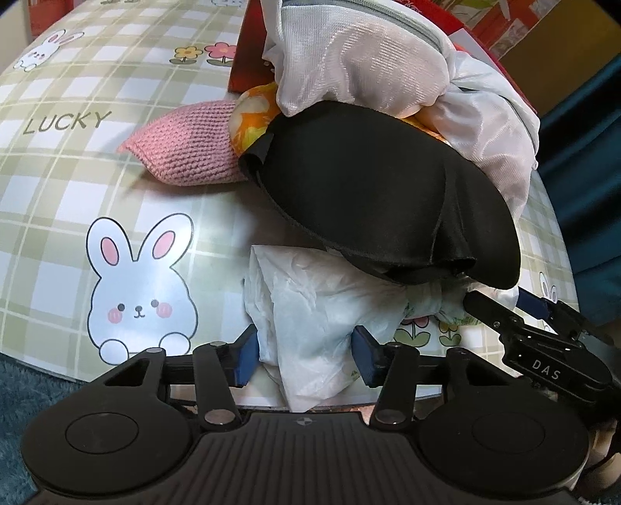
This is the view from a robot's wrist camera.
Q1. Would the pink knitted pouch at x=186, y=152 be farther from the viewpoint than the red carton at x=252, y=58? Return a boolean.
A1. False

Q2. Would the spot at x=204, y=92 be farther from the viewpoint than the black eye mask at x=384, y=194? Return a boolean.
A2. True

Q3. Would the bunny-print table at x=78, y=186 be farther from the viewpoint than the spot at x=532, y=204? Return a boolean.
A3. False

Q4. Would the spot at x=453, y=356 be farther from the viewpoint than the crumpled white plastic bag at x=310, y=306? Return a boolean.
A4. False

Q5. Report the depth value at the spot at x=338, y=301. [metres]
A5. 0.140 m

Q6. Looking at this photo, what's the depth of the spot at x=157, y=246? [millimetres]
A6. 145 mm

